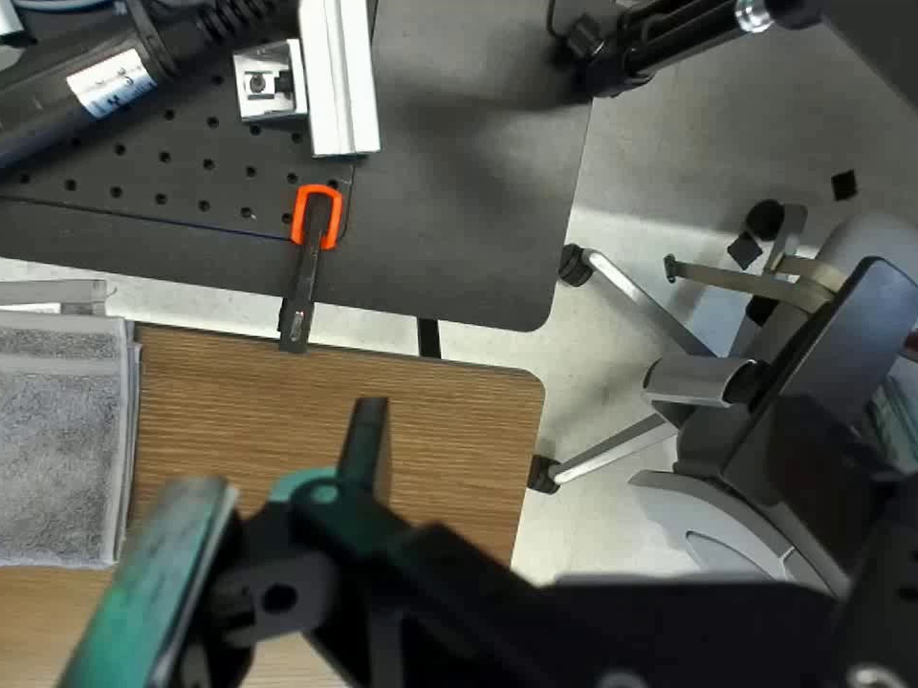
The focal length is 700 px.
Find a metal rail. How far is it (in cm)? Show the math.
Location: (338, 75)
Opposite edges: (307, 79), (372, 73)
Span in pixels = √((372 - 307)² + (79 - 73)²) = 65 px
Real span ≈ 3.8 cm
Depth = focal length · real span / span in pixels = 700 · 3.8 / 65 = 40.9 cm
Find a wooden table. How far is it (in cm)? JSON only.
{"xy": [234, 400], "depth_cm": 46.8}
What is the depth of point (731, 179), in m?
1.255
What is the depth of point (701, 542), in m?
0.841
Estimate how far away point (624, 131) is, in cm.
120.0
